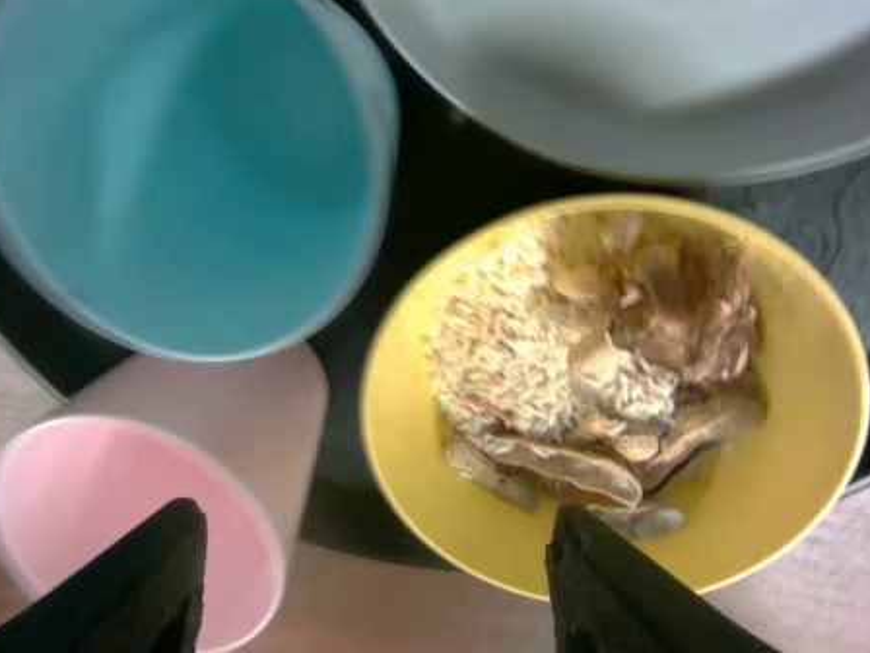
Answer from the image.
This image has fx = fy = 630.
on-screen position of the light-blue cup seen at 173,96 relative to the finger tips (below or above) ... above
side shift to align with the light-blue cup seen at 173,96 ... 5.2cm to the left
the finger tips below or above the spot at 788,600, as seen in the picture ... above
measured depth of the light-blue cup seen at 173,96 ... 16.1cm
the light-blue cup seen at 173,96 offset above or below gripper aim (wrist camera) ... 5.2cm up
